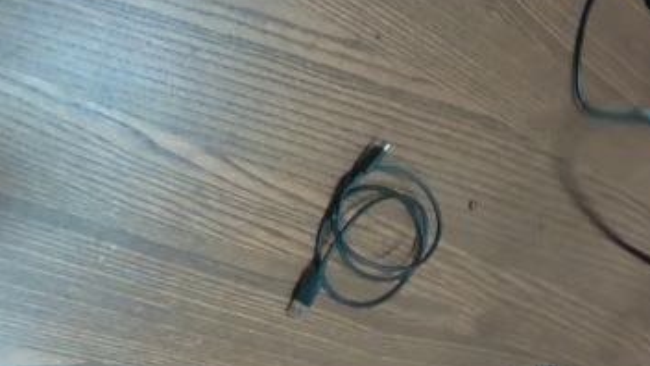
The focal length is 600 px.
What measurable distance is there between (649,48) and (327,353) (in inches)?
18.38

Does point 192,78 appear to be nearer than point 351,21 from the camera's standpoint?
Yes

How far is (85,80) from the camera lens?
0.358 m

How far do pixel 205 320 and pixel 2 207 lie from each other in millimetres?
163

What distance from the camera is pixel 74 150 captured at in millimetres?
360

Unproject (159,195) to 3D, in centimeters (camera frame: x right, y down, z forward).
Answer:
(-11.2, 0.8, 39.5)

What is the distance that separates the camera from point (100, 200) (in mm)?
373

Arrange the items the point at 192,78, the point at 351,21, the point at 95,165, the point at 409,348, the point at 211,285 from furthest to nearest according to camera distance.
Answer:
the point at 409,348
the point at 351,21
the point at 211,285
the point at 192,78
the point at 95,165

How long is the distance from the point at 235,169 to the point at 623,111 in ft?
1.452

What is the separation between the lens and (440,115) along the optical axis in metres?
0.526

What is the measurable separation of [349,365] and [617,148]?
14.64 inches

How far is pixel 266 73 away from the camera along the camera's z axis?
429 mm

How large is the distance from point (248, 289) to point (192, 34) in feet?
0.616

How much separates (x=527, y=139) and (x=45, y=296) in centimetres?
44.4

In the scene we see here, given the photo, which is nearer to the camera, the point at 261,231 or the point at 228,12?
the point at 228,12

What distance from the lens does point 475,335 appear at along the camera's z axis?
589 millimetres

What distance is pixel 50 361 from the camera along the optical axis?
0.368 m

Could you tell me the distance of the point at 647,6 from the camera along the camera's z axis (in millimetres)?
662

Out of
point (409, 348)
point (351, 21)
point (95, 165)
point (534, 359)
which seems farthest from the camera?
point (534, 359)

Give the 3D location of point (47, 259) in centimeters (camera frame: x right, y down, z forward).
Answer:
(-17.6, 4.9, 35.8)

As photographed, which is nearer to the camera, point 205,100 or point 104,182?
point 104,182

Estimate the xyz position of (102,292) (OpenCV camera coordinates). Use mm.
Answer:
(-148, 73, 381)

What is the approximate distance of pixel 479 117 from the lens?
552 mm
